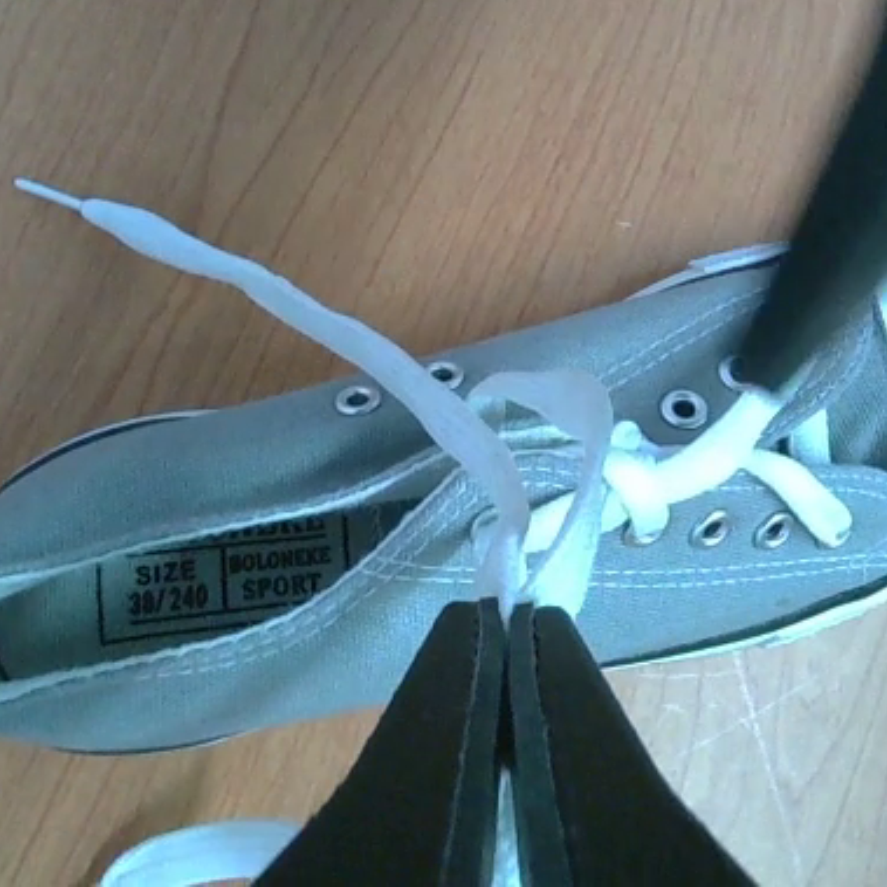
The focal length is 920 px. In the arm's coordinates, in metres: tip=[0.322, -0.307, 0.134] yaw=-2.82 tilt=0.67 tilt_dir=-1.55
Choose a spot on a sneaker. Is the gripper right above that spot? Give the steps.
Sneaker: pixel (188, 576)
Where the gripper would land: (505, 660)
Offset right in the image ≈ -0.042 m
Offset up in the image ≈ 0.003 m
Image right, in the arm's axes = (cos(yaw), sin(yaw)) = (cos(-2.82), sin(-2.82)) = (-0.949, -0.316)
Image up, in the arm's axes = (-sin(yaw), cos(yaw)) = (0.316, -0.949)
Move = offset right × image right + offset up × image up = -0.042 × (-0.949, -0.316) + 0.003 × (0.316, -0.949) = (0.041, 0.010) m
New position = tip + move = (0.322, -0.307) + (0.041, 0.010) = (0.363, -0.297) m
Length of the move = √(0.041² + 0.010²) = 0.042 m
Lined up (within 0.02 m)? 0.042 ≥ 0.02, so no
